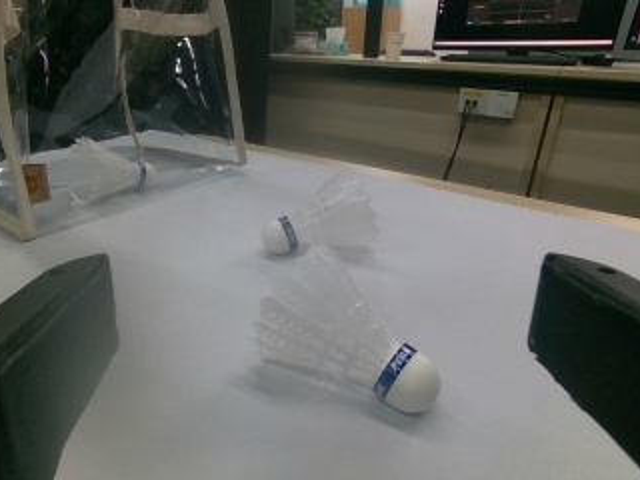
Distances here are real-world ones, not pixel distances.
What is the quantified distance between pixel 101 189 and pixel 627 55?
4.661 feet

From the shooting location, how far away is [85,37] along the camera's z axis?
34.4 cm

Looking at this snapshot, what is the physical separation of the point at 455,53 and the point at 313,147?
0.557m

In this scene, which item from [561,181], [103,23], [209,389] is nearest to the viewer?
[209,389]

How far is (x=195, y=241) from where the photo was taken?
0.334 m

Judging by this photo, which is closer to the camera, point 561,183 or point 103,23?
point 103,23

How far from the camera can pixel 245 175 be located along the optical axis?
19.56 inches

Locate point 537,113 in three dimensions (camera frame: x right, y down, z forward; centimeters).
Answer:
(56.9, -33.5, 119.3)

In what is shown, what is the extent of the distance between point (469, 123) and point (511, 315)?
3.733 ft

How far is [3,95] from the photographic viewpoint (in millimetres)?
293

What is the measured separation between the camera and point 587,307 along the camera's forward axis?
79mm

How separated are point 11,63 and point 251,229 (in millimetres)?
216

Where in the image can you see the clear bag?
(89, 91)

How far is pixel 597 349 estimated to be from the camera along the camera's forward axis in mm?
78

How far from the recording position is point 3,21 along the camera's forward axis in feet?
0.925

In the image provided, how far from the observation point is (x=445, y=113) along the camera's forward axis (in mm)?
1311

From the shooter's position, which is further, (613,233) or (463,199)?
(463,199)

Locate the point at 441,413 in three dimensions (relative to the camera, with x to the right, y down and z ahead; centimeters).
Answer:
(5.2, 7.5, 19.3)
